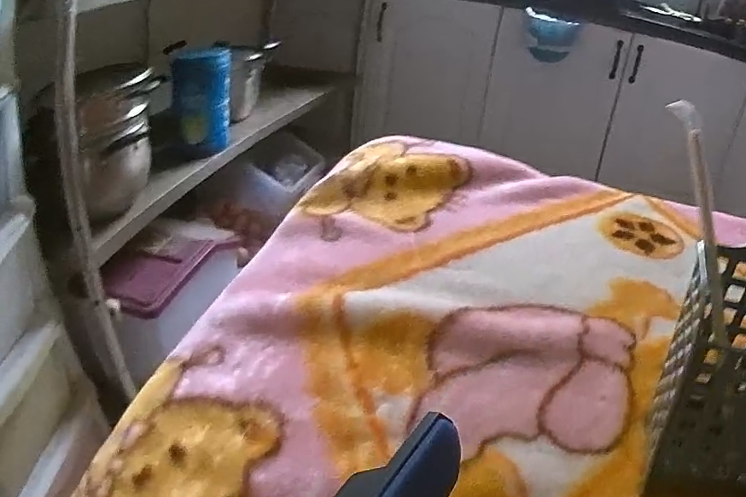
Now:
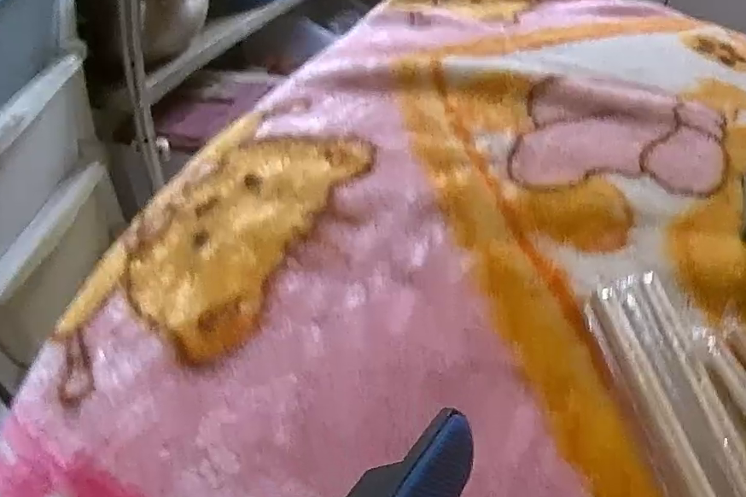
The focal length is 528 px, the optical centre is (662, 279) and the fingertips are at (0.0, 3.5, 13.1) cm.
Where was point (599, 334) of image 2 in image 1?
out of view
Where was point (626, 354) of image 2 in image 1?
out of view
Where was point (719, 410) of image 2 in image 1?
out of view
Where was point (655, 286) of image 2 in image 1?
out of view
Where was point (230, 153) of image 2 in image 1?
[155, 414]
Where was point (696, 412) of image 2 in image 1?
out of view
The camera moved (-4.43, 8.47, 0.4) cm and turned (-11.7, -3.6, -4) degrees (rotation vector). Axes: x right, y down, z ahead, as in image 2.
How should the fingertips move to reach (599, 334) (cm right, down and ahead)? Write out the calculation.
Match in image 1: out of view, so can't triangulate
Depth ≈ 20.7 cm
Right of the camera = (x - centre x) * depth / focal length = (599 - 662) * 20.7 / 528 = -2.5 cm
Down from the camera = (y - centre y) * depth / focal length = (334 - 279) * 20.7 / 528 = 2.2 cm
Offset = (right, down, depth) - fingertips = (-2.5, 2.2, 20.7) - (0.0, 3.5, 13.1) = (-2.5, -1.3, 7.6) cm
Between the fingers? no
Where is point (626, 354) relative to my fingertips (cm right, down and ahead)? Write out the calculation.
Match in image 1: out of view, so can't triangulate
Depth ≈ 20.4 cm
Right of the camera = (x - centre x) * depth / focal length = (626 - 662) * 20.4 / 528 = -1.4 cm
Down from the camera = (y - centre y) * depth / focal length = (354 - 279) * 20.4 / 528 = 2.9 cm
Offset = (right, down, depth) - fingertips = (-1.4, 2.9, 20.4) - (0.0, 3.5, 13.1) = (-1.4, -0.6, 7.3) cm
Between the fingers? no
